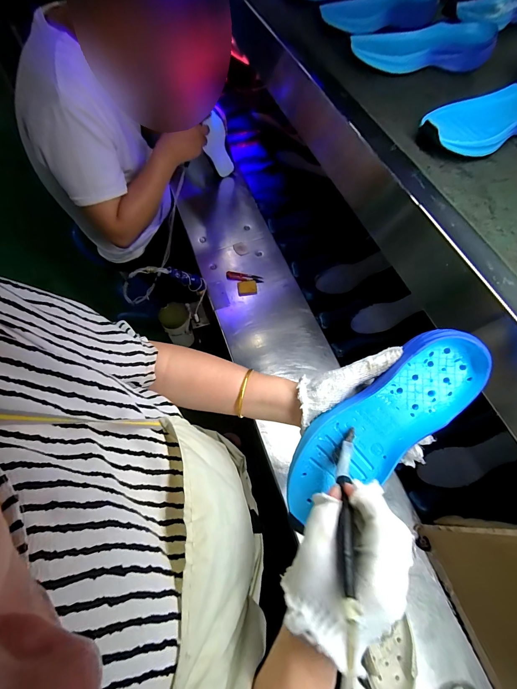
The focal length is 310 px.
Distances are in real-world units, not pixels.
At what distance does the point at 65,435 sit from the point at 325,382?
0.240 m

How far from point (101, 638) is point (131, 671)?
26 mm

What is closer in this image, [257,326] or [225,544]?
[225,544]

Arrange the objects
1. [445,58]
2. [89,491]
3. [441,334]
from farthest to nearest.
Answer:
1. [445,58]
2. [441,334]
3. [89,491]

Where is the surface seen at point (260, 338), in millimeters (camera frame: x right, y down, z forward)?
(6, -16, 766)

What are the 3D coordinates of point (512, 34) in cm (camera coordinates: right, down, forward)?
(56.6, -69.1, 68.6)

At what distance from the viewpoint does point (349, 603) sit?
0.205 m

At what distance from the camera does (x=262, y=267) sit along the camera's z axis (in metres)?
0.881

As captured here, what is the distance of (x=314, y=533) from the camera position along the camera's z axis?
250 millimetres

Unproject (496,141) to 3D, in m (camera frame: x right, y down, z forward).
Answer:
(0.326, -0.279, 0.422)

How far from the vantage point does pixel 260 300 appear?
82.5 centimetres

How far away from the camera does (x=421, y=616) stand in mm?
545

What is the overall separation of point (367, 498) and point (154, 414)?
19.1 centimetres

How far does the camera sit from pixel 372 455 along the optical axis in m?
0.335

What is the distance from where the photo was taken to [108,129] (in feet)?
2.256

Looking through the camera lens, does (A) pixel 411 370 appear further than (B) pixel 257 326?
No

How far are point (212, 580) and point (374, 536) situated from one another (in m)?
0.124

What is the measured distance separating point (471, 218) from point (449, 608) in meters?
0.645

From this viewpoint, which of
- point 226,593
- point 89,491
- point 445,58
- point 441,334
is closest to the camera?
point 89,491

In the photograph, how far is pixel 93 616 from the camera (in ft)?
0.506

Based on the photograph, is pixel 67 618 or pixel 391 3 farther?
pixel 391 3

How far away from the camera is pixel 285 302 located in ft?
2.729

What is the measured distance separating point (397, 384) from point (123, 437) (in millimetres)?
268
